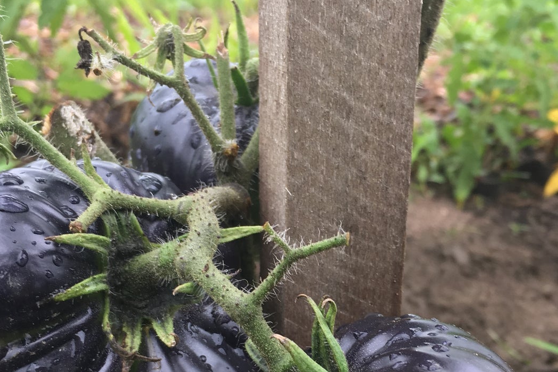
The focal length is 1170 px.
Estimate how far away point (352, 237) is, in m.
0.339
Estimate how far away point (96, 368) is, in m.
0.314
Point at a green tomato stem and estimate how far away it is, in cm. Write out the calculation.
Pixel: (168, 83)
Edges: (83, 27), (225, 144)
Apparent size = sqrt((225 - 83)^2 + (144 - 27)^2) = 184 px
Physical size: about 5.1 cm
Depth = focal length * physical size / apparent size = 1170 * 5.1 / 184 = 32.4 cm
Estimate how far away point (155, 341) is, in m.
0.321
